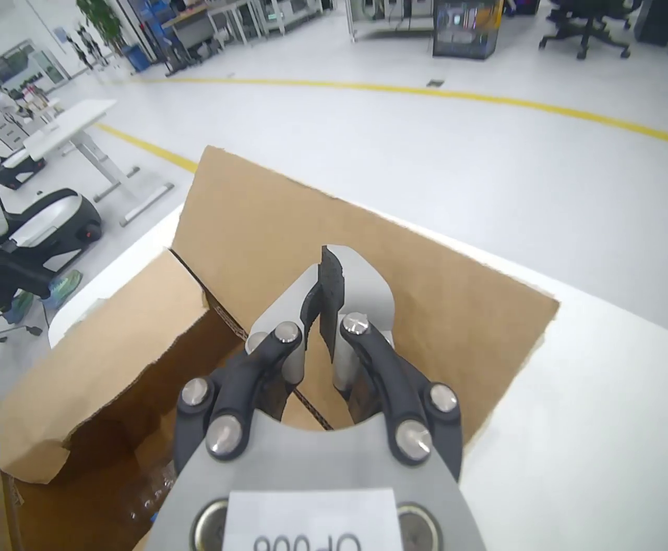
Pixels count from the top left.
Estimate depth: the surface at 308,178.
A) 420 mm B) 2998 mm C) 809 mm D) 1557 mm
D
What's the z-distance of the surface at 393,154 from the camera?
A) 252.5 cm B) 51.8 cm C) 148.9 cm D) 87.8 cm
C
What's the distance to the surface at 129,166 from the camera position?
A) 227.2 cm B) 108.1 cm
A
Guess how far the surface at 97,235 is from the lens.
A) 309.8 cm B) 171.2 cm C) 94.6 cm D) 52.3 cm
B
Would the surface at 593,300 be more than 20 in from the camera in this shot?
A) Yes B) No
B
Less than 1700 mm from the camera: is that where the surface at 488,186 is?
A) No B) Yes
B
